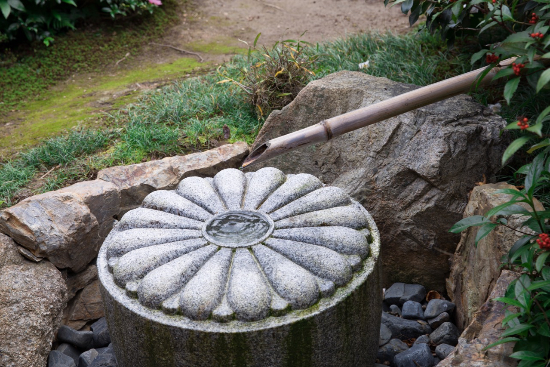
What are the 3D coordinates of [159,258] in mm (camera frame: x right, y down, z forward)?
(-566, 369, 2414)

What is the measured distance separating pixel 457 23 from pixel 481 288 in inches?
68.3

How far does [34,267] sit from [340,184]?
84.4 inches

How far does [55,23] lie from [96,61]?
0.80 metres

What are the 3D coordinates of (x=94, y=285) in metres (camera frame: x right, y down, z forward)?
(-1.32, 0.74, 3.60)

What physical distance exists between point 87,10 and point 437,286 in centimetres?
622

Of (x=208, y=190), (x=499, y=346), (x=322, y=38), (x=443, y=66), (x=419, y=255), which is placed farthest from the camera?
(x=322, y=38)

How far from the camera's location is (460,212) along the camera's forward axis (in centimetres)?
335

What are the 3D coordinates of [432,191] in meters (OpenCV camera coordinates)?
(1.07, 0.06, 3.36)

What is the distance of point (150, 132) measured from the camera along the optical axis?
4566 millimetres

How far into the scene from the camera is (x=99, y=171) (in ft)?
13.4

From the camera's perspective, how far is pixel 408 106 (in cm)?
264

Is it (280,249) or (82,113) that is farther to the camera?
(82,113)

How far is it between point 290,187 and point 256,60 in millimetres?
3128

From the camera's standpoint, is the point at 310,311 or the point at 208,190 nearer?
the point at 310,311

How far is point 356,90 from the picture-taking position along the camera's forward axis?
375cm

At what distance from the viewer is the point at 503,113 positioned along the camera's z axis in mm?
3980

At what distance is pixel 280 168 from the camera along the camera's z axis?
3959 millimetres

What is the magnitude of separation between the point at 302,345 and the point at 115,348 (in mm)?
1048

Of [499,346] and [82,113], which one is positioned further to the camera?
[82,113]

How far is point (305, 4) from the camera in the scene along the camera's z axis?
8.92 meters

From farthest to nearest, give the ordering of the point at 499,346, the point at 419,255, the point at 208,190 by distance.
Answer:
the point at 419,255 → the point at 208,190 → the point at 499,346

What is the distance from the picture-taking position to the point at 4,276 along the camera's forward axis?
302cm
